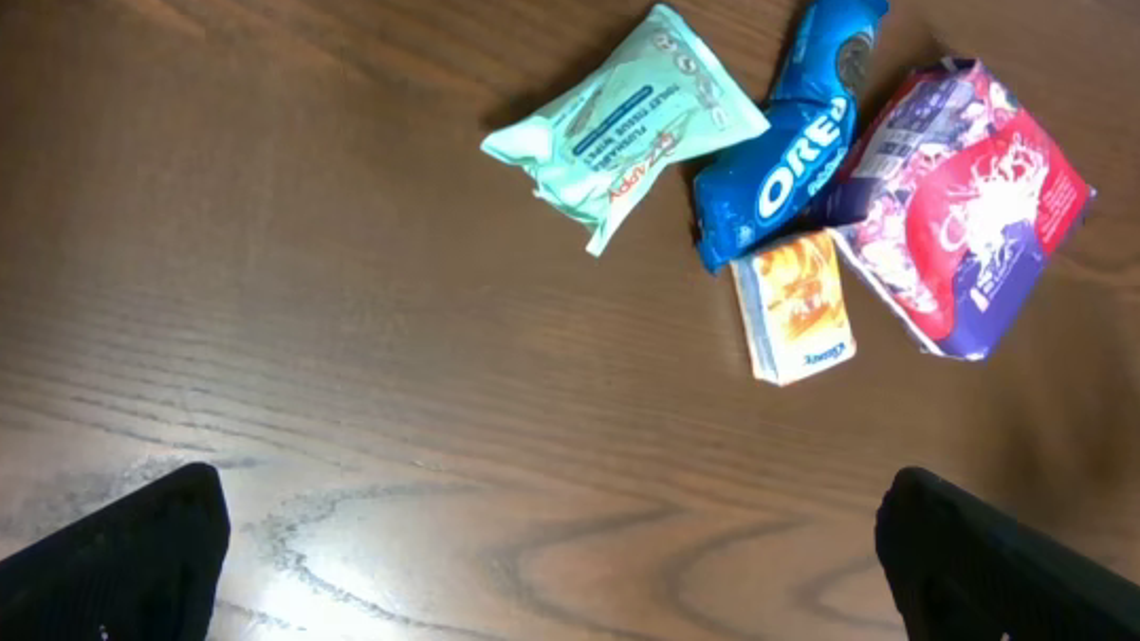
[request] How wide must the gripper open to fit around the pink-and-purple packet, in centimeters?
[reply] 12.3 cm
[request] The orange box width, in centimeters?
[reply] 5.5 cm
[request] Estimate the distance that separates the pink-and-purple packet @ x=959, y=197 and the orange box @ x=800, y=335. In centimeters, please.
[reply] 10.8 cm
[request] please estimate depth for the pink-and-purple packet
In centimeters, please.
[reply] 35.4 cm
